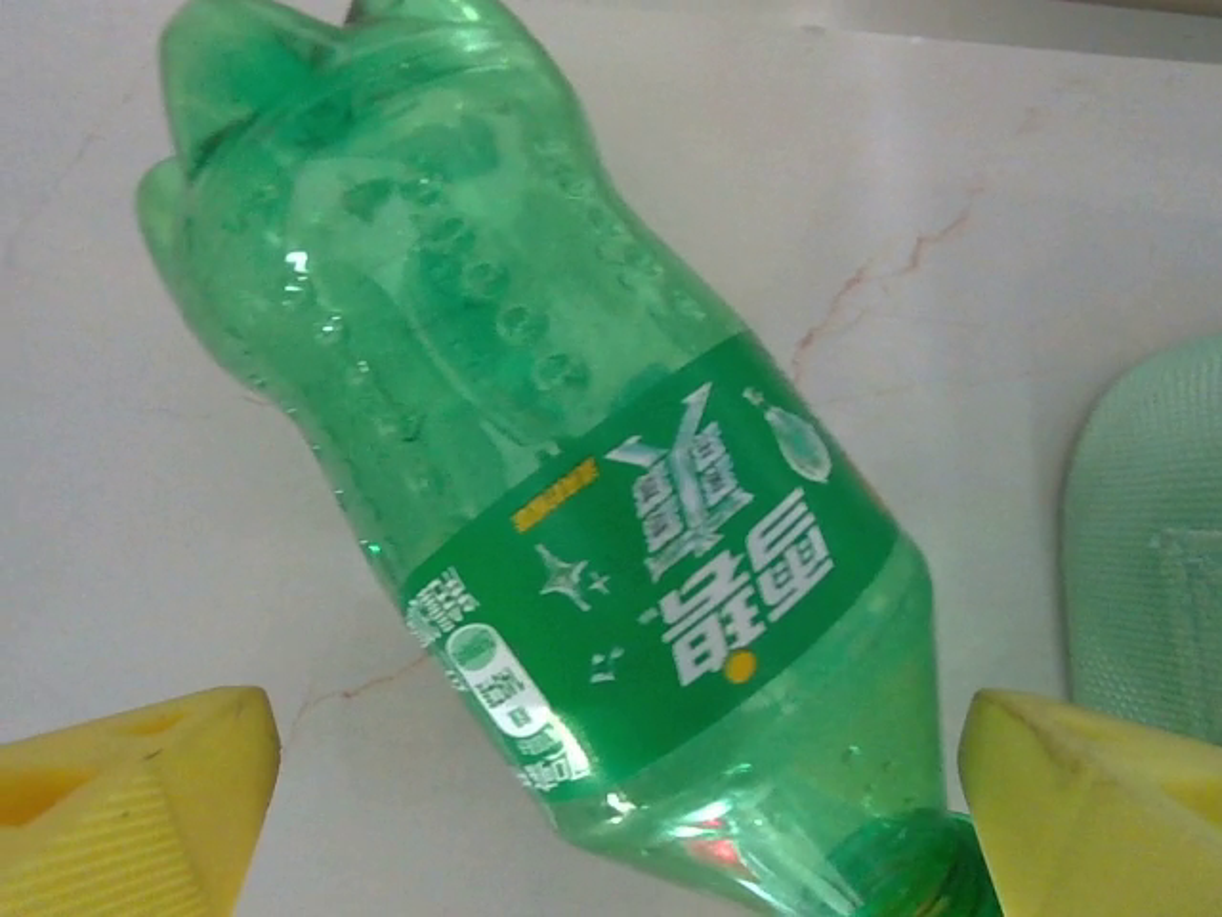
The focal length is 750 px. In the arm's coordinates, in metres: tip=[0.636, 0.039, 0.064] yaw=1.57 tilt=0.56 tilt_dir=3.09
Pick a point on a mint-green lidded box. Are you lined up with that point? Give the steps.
Mint-green lidded box: at (1156, 554)
Where the gripper would land: (618, 727)
Offset right in the image: about 0.083 m
Offset up in the image: about 0.021 m
Image right, in the arm's axes = (cos(yaw), sin(yaw)) = (cos(1.57), sin(1.57)) = (0.001, 1.000)
Image up, in the arm's axes = (-sin(yaw), cos(yaw)) = (-1.000, 0.001)
Move = offset right * image right + offset up * image up = 0.083 * (0.001, 1.000) + 0.021 * (-1.000, 0.001) = (-0.021, 0.083) m
Target = tip + move = (0.636, 0.039) + (-0.021, 0.083) = (0.615, 0.122) m
Distance to move = sqrt((-0.021)^2 + 0.083^2) = 0.086 m
Lined up (within 0.02 m)? 0.086 >= 0.02, so no
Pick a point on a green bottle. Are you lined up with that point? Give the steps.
Green bottle: at (573, 478)
Where the gripper would land: (618, 727)
Offset right in the image: about -0.005 m
Offset up in the image: about 0.030 m
Image right, in the arm's axes = (cos(yaw), sin(yaw)) = (cos(1.57), sin(1.57)) = (0.001, 1.000)
Image up, in the arm's axes = (-sin(yaw), cos(yaw)) = (-1.000, 0.001)
Move = offset right * image right + offset up * image up = -0.005 * (0.001, 1.000) + 0.030 * (-1.000, 0.001) = (-0.030, -0.005) m
Target = tip + move = (0.636, 0.039) + (-0.030, -0.005) = (0.606, 0.034) m
Distance to move = sqrt((-0.030)^2 + (-0.005)^2) = 0.030 m
Lined up (within 0.02 m)? 0.030 >= 0.02, so no
